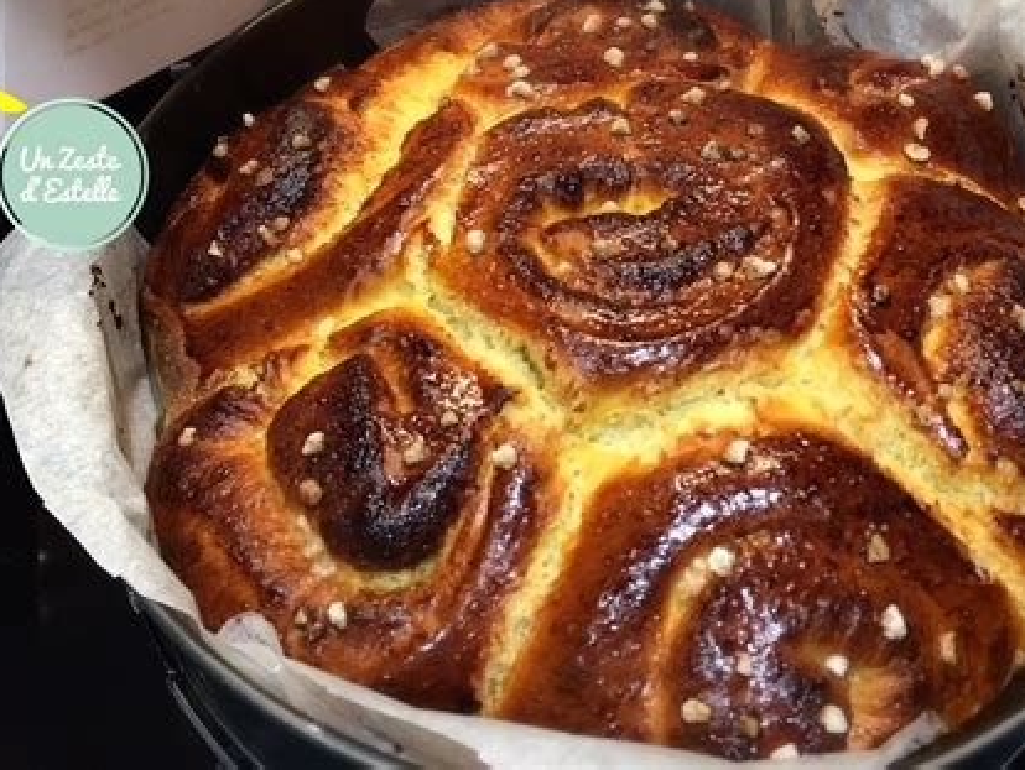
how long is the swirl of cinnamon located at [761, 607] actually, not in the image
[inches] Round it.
Approximately 4 in.
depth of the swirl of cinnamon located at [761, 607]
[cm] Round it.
It's roughly 49 cm from the lens.
